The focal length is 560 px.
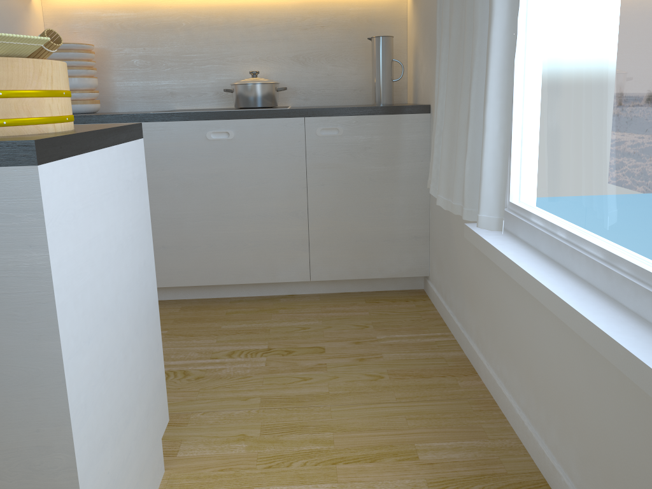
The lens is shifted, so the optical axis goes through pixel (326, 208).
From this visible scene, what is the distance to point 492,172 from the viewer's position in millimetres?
1604

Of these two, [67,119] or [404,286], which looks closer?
[67,119]

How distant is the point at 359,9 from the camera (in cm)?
314

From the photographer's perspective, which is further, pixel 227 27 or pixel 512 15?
pixel 227 27

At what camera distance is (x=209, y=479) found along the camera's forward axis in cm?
152

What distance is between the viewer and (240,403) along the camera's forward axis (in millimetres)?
1893

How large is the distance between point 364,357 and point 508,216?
787mm

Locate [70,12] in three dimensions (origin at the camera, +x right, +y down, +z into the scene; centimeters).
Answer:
(-139, -107, 308)

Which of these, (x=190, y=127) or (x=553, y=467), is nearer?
(x=553, y=467)

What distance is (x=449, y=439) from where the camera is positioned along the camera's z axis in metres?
1.67

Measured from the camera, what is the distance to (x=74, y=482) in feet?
3.24

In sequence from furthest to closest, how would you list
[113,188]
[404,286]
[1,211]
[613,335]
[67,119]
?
[404,286] → [113,188] → [67,119] → [613,335] → [1,211]

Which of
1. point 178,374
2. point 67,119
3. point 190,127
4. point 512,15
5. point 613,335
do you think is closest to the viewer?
point 613,335

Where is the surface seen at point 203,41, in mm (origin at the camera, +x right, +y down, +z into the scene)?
(-682, -931, 3136)

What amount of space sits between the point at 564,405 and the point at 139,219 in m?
1.14

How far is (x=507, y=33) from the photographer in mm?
1536

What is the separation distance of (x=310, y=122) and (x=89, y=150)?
1.64m

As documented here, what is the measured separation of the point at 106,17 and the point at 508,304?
2.60 m

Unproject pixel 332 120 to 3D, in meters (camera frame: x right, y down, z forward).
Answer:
(0.03, -0.42, 2.67)

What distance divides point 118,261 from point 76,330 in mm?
256

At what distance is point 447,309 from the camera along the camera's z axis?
2.46 meters

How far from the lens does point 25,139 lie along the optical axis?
900 mm

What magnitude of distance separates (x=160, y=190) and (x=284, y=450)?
1.48 m
